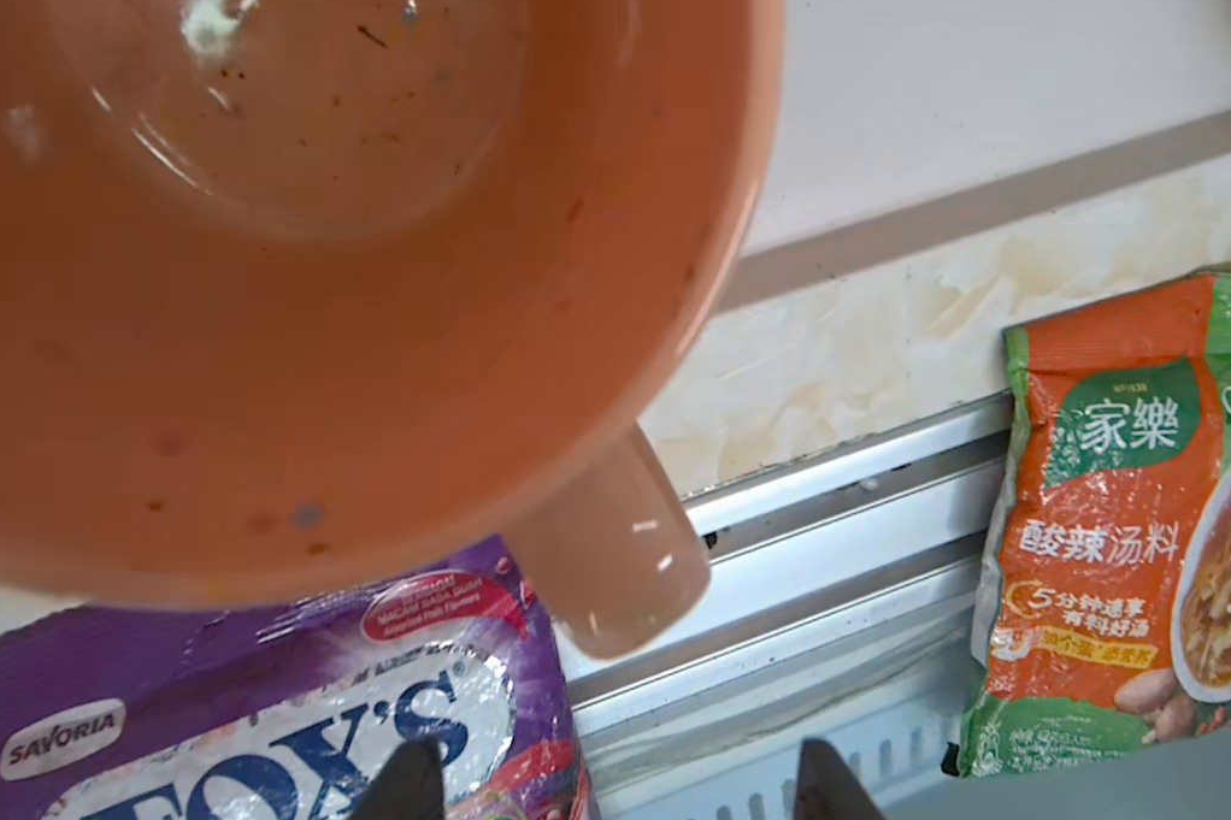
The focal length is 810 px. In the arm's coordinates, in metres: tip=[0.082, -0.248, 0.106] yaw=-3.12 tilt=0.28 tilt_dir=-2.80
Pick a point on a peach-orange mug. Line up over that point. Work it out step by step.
Peach-orange mug: pixel (130, 21)
Where the gripper would land: (506, 401)
Gap right in the picture ≈ -0.056 m
Gap up in the picture ≈ 0.075 m
Picture right, in the arm's axes = (cos(yaw), sin(yaw)) = (cos(-3.12), sin(-3.12)) = (-1.000, -0.022)
Picture up, in the arm's axes = (-sin(yaw), cos(yaw)) = (0.022, -1.000)
Move = gap right * picture right + gap up * picture up = -0.056 * (-1.000, -0.022) + 0.075 * (0.022, -1.000) = (0.058, -0.074) m
Target = tip + move = (0.082, -0.248) + (0.058, -0.074) = (0.140, -0.322) m
Length of the move = sqrt(0.058^2 + (-0.074)^2) = 0.094 m
Already lined up (within 0.02 m)? 0.094 >= 0.02, so no
